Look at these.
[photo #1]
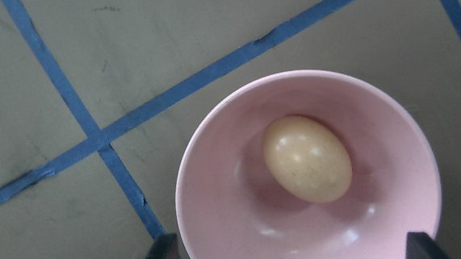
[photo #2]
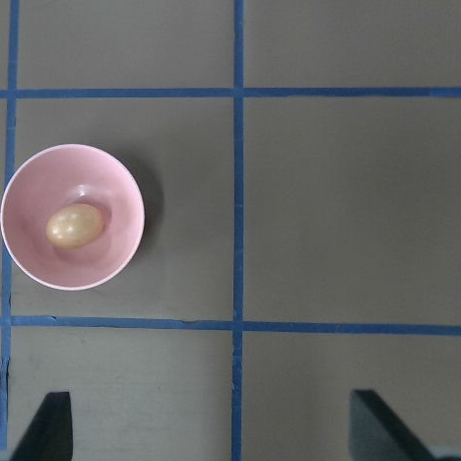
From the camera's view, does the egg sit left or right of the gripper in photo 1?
Right
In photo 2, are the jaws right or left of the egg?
Right
